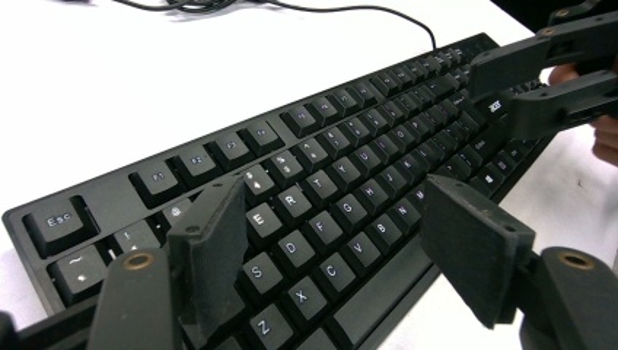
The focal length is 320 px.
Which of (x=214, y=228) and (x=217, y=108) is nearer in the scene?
(x=214, y=228)

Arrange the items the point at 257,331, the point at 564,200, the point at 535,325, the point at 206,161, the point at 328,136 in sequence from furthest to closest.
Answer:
the point at 564,200
the point at 328,136
the point at 206,161
the point at 257,331
the point at 535,325

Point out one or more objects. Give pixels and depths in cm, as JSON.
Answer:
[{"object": "keyboard", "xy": [350, 146], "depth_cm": 18.5}]

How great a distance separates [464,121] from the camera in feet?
0.781

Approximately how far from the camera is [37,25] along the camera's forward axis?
188 millimetres

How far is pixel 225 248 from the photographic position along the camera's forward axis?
81 millimetres

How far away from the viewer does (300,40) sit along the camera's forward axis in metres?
0.267

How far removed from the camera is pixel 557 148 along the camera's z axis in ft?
1.006

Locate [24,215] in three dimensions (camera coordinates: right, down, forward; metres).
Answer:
(-0.105, 0.015, 0.116)

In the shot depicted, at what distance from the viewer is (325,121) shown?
19.0 cm

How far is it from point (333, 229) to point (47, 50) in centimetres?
19.2

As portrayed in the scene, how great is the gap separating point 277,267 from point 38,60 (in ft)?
0.580

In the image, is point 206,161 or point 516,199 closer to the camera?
point 206,161

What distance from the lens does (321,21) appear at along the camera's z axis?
294 mm

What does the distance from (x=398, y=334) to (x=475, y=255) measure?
0.328 feet

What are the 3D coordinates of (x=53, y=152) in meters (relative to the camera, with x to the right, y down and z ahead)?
(-0.122, -0.011, 0.150)

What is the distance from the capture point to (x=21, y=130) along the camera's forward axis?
0.493 feet
